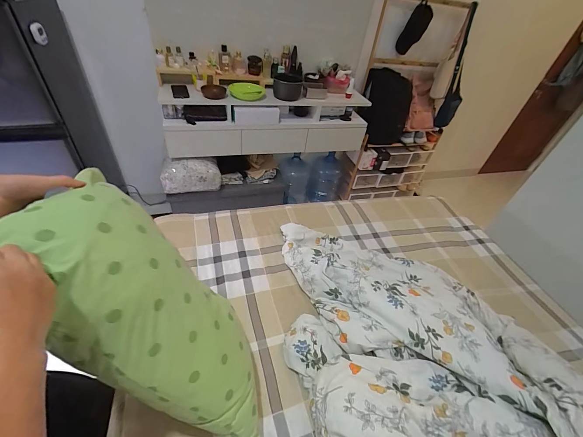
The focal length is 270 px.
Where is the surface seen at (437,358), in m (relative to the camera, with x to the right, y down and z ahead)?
(0.386, 0.371, 0.710)

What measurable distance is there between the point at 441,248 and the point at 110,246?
120.5cm

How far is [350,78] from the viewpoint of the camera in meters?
1.534

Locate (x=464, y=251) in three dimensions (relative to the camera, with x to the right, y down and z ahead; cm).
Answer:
(76.0, 14.5, 118.3)

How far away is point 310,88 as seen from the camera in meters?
1.543

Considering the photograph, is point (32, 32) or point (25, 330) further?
point (32, 32)

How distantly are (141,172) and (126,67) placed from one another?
0.625 m

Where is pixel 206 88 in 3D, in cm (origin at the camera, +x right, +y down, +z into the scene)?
(-43.6, -66.5, 138.1)

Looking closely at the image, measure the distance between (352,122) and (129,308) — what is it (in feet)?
5.021

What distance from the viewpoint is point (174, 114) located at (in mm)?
1396

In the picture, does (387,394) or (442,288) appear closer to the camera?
(387,394)

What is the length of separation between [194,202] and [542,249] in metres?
2.105

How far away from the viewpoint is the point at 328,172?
1.943 meters

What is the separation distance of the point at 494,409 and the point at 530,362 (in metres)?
0.270

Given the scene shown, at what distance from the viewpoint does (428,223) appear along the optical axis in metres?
1.271

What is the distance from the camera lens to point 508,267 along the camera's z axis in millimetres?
1139

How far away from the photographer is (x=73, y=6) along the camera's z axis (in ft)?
3.578

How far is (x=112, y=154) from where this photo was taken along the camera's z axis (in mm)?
1642

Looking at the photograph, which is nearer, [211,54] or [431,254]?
[431,254]

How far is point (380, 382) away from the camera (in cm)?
64.3

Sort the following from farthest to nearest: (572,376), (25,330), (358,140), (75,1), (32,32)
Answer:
(358,140) > (75,1) > (32,32) > (572,376) > (25,330)

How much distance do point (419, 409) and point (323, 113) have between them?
150.3 centimetres

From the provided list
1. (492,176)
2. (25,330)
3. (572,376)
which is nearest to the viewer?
(25,330)
